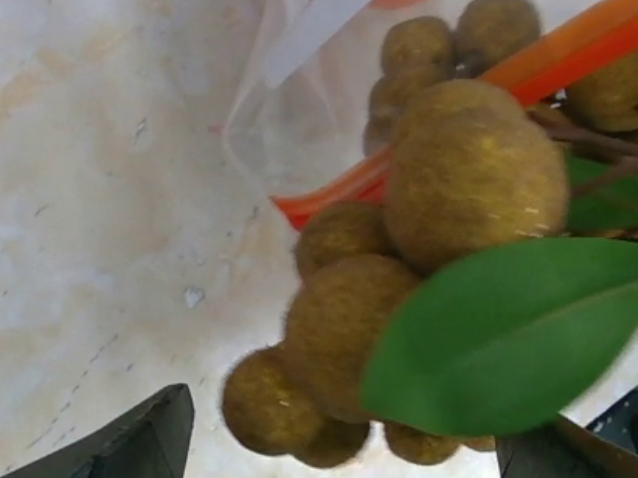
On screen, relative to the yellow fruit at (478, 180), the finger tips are lower.
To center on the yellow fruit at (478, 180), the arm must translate right.
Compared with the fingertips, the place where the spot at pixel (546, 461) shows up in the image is lower.
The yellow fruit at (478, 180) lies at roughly 87 millimeters from the camera.
